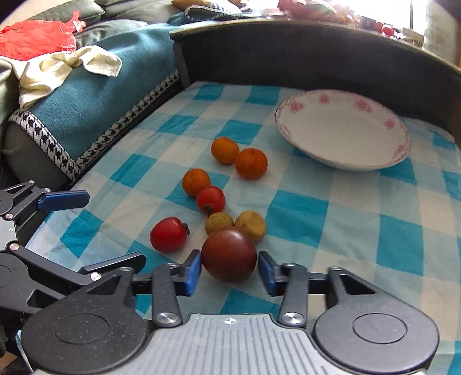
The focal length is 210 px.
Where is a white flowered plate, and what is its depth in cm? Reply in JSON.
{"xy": [346, 130], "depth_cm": 24.1}
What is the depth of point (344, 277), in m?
0.076
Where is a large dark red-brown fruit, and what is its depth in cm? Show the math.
Position in the image: (228, 251)
Endpoints: (204, 242), (254, 267)
Apparent size = sqrt((254 - 204)^2 + (267 - 242)^2) = 56 px
Real size ≈ 3.7 cm
Depth = focal length * real size / apparent size = 210 * 3.7 / 56 = 13.9 cm
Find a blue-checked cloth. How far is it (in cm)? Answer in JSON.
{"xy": [389, 226], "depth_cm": 16.0}
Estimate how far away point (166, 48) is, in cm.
35.3
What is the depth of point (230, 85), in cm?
36.9
